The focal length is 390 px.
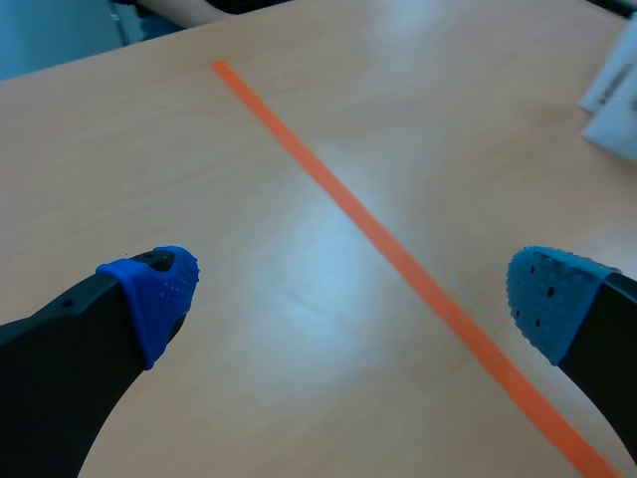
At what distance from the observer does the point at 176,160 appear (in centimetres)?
39.2

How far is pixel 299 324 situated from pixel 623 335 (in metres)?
0.240

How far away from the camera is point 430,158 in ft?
1.332

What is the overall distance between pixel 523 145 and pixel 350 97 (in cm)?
20.0

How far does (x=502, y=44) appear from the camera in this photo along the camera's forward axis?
53.9 cm

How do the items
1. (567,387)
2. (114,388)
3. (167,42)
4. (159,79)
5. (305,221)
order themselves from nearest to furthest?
(114,388) < (567,387) < (305,221) < (159,79) < (167,42)

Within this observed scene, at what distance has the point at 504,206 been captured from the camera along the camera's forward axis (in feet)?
1.227

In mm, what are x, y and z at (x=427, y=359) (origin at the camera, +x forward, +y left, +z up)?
(288, -78, -84)

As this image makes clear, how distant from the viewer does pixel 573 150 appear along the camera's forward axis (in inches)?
16.71

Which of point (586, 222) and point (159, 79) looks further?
point (159, 79)

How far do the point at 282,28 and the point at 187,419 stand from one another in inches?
19.78

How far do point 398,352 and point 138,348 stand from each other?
230mm

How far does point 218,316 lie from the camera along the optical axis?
30.2cm

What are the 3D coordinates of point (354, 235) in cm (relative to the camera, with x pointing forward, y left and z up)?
(34.8, -2.9, 1.0)

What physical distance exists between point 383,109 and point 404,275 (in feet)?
0.716

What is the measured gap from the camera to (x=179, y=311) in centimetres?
10.1

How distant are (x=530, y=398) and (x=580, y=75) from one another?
0.448m

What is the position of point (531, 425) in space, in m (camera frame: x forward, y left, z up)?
(0.264, -0.143, -0.122)

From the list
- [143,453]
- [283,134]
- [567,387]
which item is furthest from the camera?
[283,134]

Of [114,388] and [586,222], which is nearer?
[114,388]

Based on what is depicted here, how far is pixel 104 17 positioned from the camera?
2.836 ft

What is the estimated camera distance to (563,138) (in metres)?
0.434

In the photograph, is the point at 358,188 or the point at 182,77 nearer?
the point at 358,188
